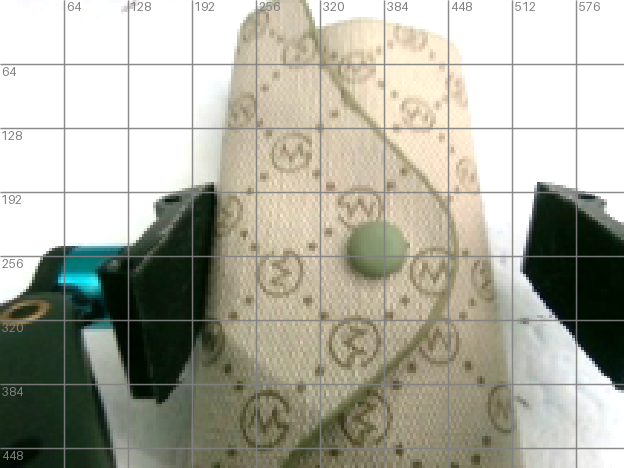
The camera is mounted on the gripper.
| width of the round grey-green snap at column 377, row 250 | 0.5 inches. |
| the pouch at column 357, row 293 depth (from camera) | 3.2 inches. |
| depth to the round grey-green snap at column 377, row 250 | 3.2 inches. |
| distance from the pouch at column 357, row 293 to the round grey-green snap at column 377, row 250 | 0.4 inches. |
